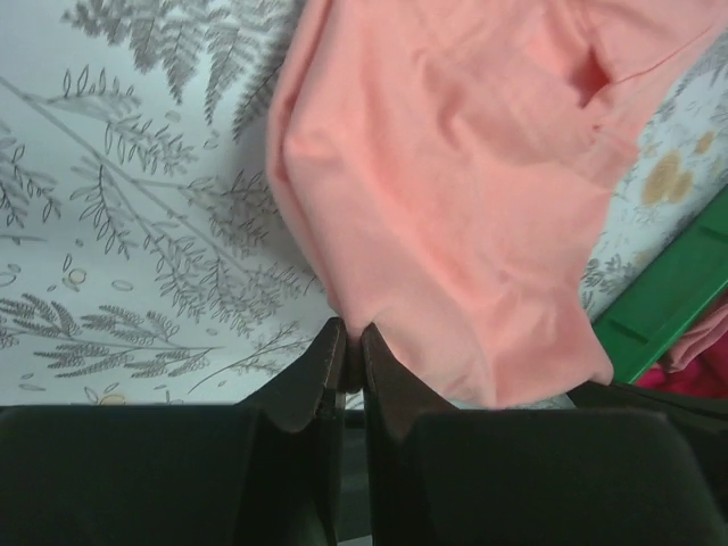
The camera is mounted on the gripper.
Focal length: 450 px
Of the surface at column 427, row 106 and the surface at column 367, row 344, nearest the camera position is the surface at column 367, row 344.
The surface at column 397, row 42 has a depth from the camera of 17.6 centimeters.
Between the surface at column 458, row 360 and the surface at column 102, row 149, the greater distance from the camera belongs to the surface at column 458, row 360.
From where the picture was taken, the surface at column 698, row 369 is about 40.5 centimeters away.
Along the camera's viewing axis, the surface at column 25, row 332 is 17.1 centimeters out.
